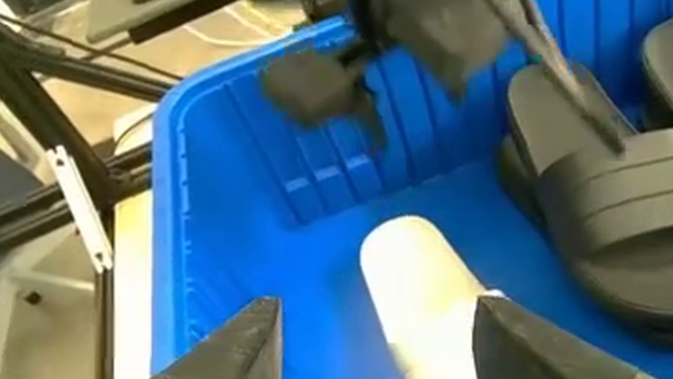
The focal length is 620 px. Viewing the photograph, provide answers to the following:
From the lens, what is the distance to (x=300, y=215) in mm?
627

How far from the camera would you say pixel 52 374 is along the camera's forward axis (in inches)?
70.53

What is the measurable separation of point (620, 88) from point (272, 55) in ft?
1.12

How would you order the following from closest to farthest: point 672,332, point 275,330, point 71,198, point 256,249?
point 275,330, point 672,332, point 256,249, point 71,198

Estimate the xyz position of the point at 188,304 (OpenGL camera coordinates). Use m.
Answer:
(-0.091, -0.071, -0.378)

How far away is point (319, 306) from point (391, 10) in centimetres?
29.6

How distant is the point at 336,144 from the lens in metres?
0.58

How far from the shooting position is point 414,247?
51.5 centimetres

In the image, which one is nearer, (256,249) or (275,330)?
(275,330)

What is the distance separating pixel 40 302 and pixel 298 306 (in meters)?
1.72

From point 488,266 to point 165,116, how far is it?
1.005 feet

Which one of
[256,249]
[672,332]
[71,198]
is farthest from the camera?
[71,198]

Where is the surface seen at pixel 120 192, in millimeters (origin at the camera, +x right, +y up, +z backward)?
(-275, -4, -779)

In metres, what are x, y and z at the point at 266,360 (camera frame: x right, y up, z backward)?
(-0.010, -0.024, -0.084)

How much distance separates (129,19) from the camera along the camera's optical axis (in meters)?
1.02

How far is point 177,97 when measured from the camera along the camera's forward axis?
20.26 inches

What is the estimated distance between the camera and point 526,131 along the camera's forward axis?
1.655 feet

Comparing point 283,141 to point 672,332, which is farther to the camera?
point 283,141

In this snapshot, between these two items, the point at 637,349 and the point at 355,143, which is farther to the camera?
the point at 355,143

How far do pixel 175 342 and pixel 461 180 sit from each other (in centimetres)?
36.4

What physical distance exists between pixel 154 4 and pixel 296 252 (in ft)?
1.99

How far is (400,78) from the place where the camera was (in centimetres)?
55.0

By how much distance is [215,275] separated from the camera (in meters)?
0.45
